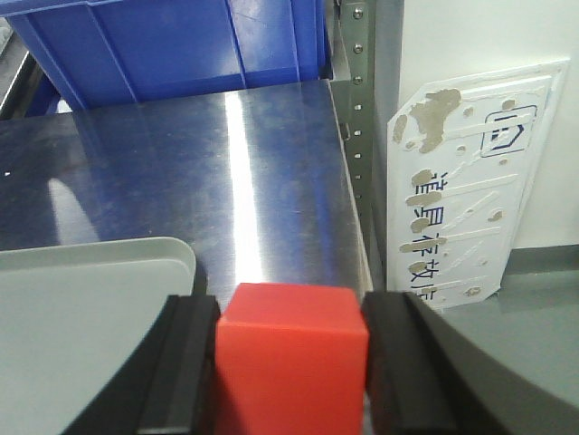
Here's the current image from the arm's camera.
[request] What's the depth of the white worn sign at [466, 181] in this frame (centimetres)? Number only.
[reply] 89.8
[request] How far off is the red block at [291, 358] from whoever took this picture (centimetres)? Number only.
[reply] 9.7
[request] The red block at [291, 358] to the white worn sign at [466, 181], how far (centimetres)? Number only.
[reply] 87.8
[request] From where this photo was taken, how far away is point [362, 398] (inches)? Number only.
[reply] 3.9
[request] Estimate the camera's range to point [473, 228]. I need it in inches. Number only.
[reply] 39.0
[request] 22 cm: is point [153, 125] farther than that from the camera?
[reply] yes
